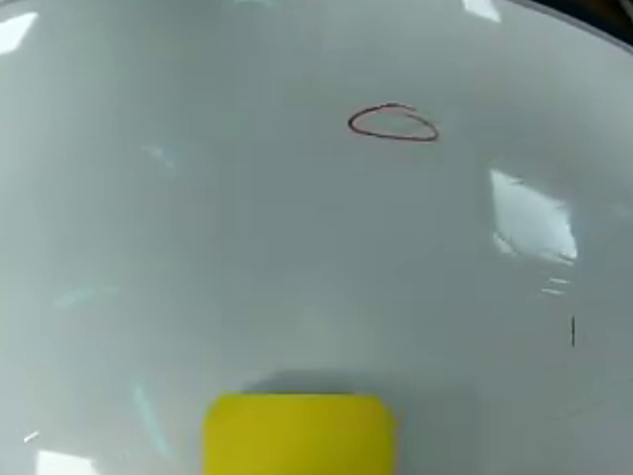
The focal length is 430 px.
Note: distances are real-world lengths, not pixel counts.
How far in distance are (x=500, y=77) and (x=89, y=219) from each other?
0.668 feet

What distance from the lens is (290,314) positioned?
0.448 ft

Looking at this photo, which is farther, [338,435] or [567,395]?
[567,395]

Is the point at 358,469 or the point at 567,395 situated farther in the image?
the point at 567,395

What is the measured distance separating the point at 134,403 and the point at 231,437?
0.162 ft

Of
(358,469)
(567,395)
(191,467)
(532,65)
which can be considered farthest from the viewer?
(532,65)

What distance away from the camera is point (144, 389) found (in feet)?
0.399

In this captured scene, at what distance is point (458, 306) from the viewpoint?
0.470ft

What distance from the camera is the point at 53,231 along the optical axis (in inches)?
5.64

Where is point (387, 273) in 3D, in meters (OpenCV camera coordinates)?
(0.024, 0.012, 0.146)

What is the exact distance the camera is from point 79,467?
0.354 feet

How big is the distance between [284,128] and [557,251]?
0.122 meters

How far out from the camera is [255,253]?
14.5 centimetres

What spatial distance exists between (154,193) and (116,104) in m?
0.057

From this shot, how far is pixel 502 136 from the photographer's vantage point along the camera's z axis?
181 mm

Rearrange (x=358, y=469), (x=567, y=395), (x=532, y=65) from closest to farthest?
(x=358, y=469) → (x=567, y=395) → (x=532, y=65)

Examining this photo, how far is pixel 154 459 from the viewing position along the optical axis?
11.2 centimetres

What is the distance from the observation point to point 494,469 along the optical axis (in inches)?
4.71

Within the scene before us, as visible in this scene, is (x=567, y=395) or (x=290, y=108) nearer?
(x=567, y=395)

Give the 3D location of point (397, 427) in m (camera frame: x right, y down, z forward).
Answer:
(0.026, 0.059, 0.124)

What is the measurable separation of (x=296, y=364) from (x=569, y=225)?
0.133 metres

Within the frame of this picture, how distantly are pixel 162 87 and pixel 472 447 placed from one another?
19.0 cm

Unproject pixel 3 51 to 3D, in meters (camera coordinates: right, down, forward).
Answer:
(-0.184, -0.131, 0.194)
